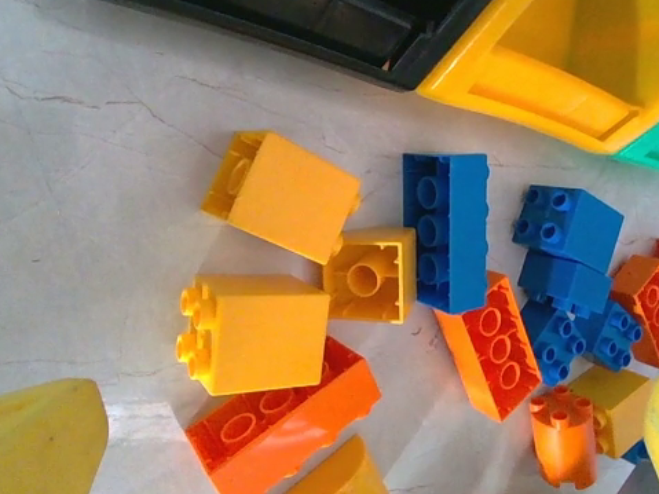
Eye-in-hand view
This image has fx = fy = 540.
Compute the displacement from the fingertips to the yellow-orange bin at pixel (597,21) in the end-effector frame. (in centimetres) right 11.3 centimetres; up 3.6 centimetres; forward 21.0 centimetres
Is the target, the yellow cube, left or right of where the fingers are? left
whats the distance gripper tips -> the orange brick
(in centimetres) ~10.0 centimetres
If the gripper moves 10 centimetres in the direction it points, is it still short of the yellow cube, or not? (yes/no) no
